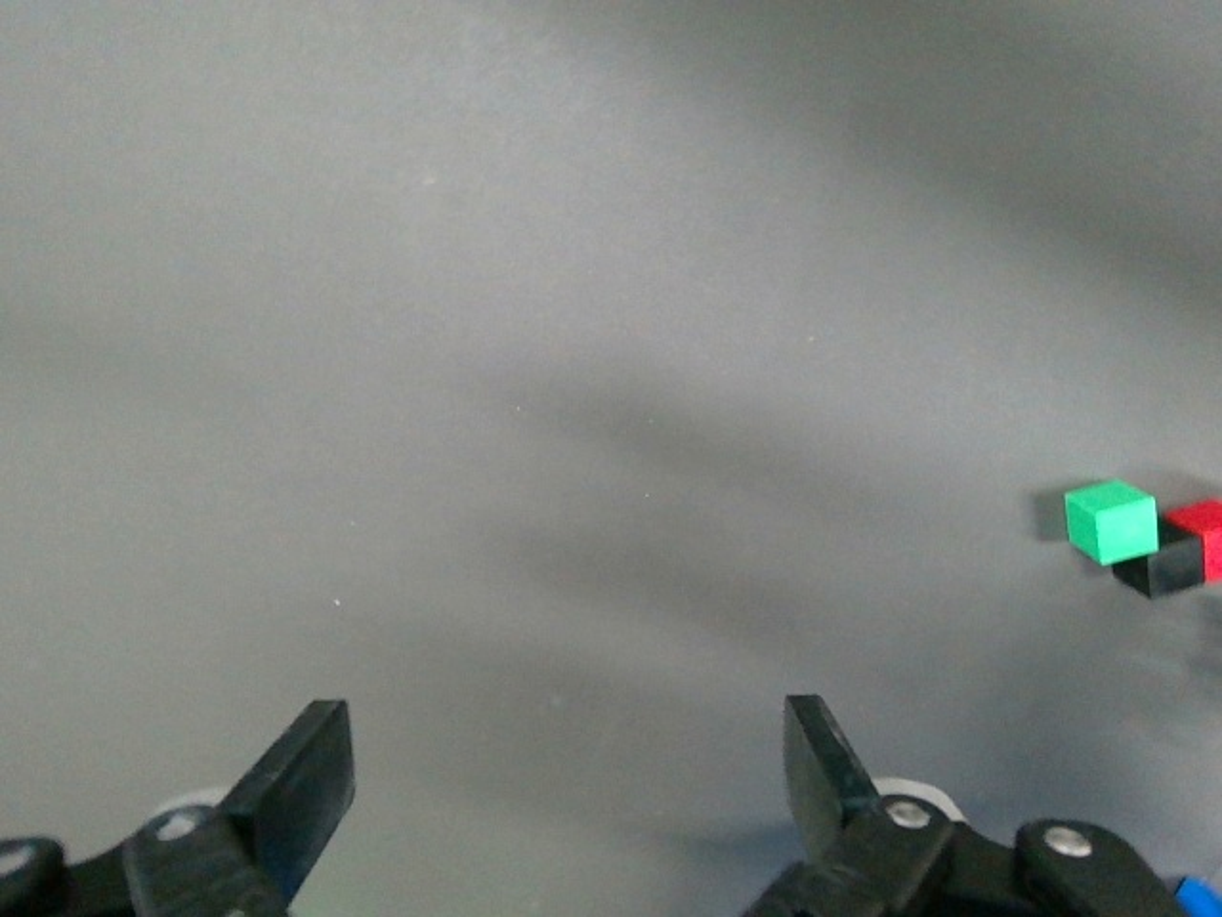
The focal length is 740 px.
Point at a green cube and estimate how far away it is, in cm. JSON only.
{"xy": [1110, 516], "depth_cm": 43.9}
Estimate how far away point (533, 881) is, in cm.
55.6
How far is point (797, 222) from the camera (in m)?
0.412
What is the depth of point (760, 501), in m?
0.464
